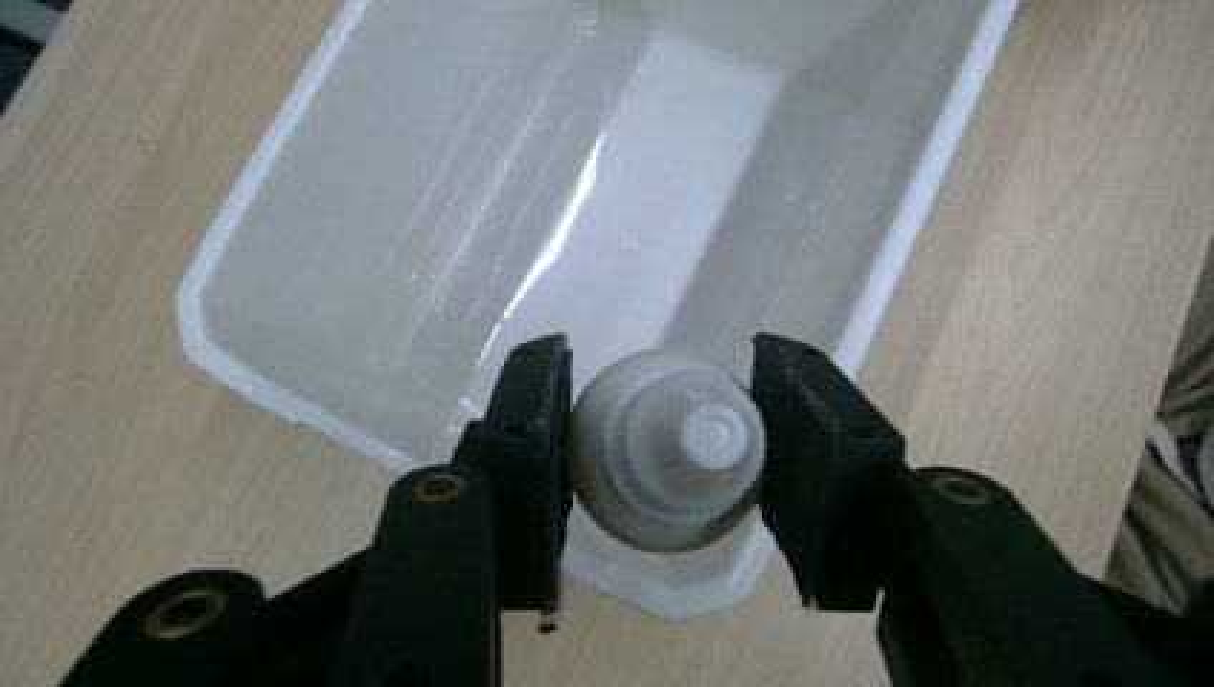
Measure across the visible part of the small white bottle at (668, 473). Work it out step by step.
Real size ≈ 2.8 cm
Endpoints: (668, 350), (668, 553)
Apparent size = 553 - 350 = 203 px
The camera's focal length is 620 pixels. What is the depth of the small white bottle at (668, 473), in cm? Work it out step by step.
Depth = focal length · real size / apparent size = 620 · 2.8 / 203 = 8.6 cm
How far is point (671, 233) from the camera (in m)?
0.299
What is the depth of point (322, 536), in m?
0.289
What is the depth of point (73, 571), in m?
0.297
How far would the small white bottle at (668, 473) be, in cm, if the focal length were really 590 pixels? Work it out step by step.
Depth = focal length · real size / apparent size = 590 · 2.8 / 203 = 8.1 cm
